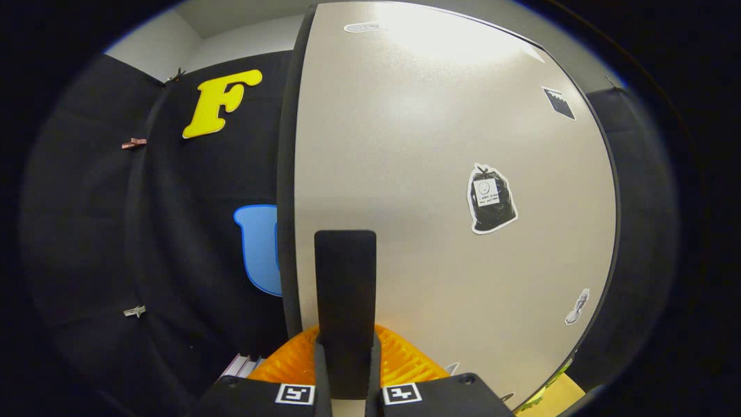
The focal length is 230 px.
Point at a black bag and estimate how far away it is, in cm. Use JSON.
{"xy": [492, 199], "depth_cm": 13.8}
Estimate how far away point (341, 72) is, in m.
0.13
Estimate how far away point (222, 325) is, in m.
0.59
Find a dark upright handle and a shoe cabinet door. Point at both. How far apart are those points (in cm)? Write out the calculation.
Dark upright handle: pixel (345, 287), depth ≈ 11.0 cm
Shoe cabinet door: pixel (287, 183), depth ≈ 14.4 cm
Difference across the image ≈ 7.9 cm
Depth difference = 14.4 - 11.0 = 3.4 cm
Total distance = √(difference across the image² + depth difference²) = √(7.9² + 3.4²) = 8.6 cm
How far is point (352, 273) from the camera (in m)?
0.11
